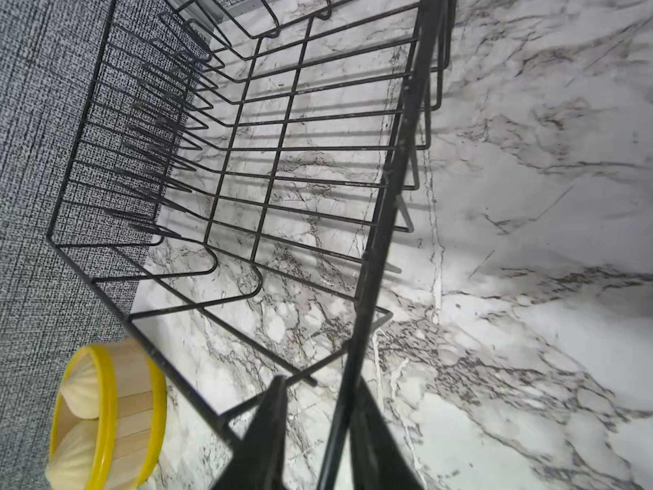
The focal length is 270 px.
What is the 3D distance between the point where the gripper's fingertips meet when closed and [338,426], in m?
0.02

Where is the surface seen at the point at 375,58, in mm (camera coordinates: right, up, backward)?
(42, 153, -238)

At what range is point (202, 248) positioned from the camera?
34.5 centimetres

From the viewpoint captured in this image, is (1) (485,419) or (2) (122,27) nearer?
(1) (485,419)

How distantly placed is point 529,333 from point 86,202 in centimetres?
54.1

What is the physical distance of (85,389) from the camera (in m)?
0.31

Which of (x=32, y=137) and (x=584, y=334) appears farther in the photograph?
(x=32, y=137)

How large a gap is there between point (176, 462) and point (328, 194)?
0.32 meters

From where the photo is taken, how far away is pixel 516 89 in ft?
0.57

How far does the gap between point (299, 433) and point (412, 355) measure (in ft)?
0.38

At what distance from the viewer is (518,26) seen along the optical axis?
0.587 feet

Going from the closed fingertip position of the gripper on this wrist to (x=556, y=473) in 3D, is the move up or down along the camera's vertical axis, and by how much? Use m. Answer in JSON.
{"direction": "down", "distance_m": 0.055}

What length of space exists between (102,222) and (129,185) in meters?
0.07

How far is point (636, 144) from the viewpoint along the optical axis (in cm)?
14.1

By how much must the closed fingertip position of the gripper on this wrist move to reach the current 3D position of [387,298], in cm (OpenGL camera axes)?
(4.7, 1.3, -10.2)

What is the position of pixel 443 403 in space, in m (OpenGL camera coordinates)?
(0.070, -0.088, -0.170)

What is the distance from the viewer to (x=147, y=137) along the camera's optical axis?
1.377 ft

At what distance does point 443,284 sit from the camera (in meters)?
0.18

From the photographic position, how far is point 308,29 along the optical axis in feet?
0.94

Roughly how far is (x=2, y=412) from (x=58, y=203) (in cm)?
30.3

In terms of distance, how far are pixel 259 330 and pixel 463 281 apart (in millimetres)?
186

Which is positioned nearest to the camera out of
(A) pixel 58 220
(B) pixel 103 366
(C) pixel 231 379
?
(C) pixel 231 379

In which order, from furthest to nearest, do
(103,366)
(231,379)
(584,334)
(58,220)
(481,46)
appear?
1. (58,220)
2. (103,366)
3. (231,379)
4. (481,46)
5. (584,334)

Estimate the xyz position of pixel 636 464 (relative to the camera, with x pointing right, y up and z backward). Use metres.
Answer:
(0.134, -0.088, -0.127)

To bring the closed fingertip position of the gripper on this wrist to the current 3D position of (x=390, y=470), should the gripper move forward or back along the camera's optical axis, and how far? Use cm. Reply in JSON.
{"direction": "back", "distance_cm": 3.7}

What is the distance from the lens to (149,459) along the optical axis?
310 millimetres

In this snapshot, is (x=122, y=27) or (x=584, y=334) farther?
(x=122, y=27)
